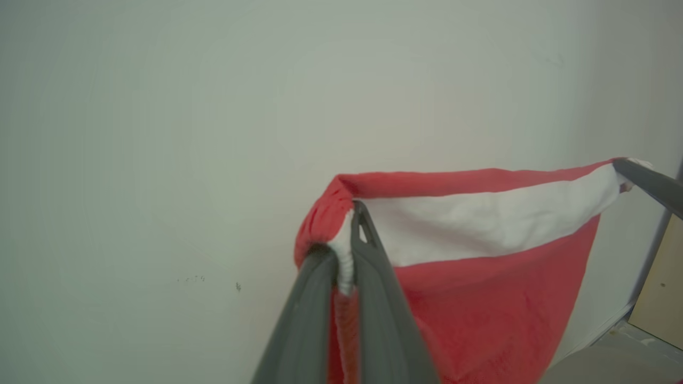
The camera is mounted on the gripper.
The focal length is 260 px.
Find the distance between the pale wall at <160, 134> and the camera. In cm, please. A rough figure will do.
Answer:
20 cm
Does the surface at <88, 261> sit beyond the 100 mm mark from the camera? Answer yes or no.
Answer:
yes
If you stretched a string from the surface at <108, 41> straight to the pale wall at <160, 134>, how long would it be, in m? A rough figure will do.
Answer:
0.07 m
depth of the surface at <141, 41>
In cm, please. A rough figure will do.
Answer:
18 cm
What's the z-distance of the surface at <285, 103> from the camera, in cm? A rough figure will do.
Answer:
23 cm
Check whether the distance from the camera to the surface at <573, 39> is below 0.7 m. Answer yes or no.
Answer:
yes
